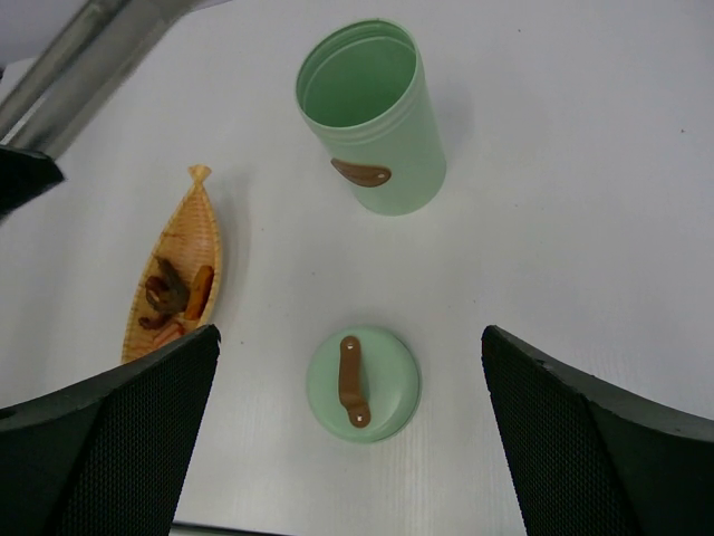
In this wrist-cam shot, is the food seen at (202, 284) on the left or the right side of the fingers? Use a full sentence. Horizontally, the food seen at (202, 284) is offset from the gripper to the left.
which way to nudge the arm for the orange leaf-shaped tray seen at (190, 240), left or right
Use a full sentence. The orange leaf-shaped tray is positioned to the gripper's left.
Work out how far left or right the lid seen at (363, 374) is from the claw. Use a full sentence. Relative to the jaws, the side-to-side position of the lid seen at (363, 374) is 9 millimeters right.
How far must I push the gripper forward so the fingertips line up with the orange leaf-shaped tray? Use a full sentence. Looking down the gripper's axis, the fingertips are behind the orange leaf-shaped tray by 283 millimeters.
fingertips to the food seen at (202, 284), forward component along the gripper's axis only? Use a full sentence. For the fingertips to be even with the food seen at (202, 284), the arm must advance 213 millimeters.
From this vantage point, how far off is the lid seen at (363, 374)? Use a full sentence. As far as I can tell, the lid seen at (363, 374) is 393 millimeters from the camera.
